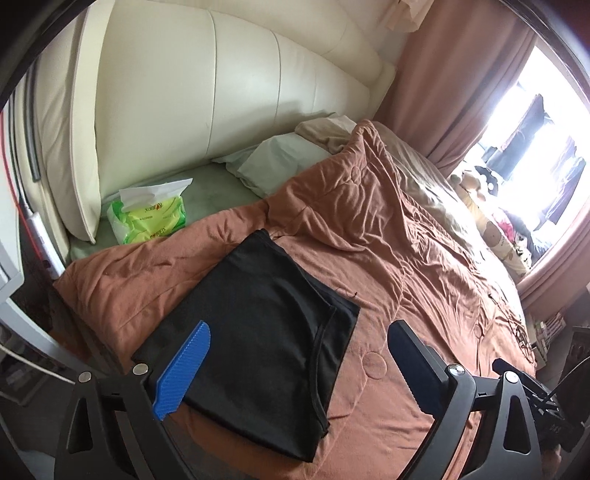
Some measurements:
the green tissue pack distance from lens (centimeters):
32
pixel of the rust-brown quilt:
(387, 229)
